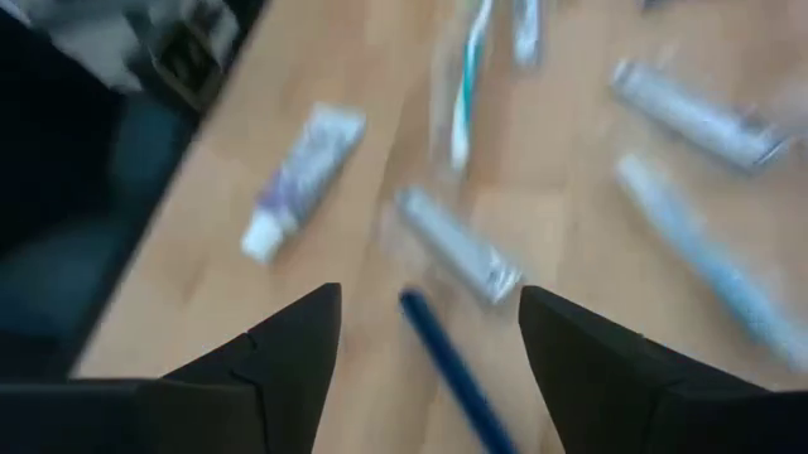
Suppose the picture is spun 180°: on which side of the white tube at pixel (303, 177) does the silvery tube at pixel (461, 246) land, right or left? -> Left
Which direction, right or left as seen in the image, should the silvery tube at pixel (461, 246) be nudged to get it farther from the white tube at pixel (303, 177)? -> Right
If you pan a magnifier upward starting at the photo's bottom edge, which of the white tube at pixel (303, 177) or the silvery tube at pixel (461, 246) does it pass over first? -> The silvery tube
